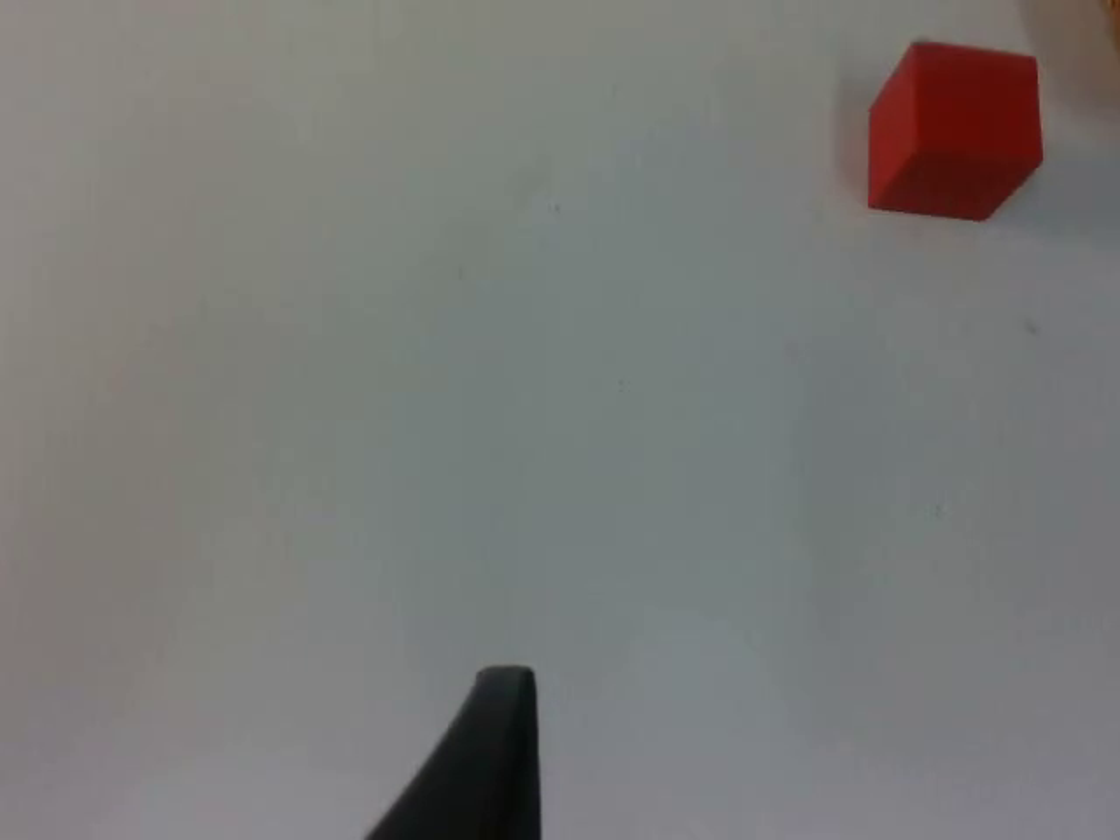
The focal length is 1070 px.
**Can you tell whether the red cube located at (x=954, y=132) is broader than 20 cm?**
no

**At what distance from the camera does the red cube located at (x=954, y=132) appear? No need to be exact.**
41 cm

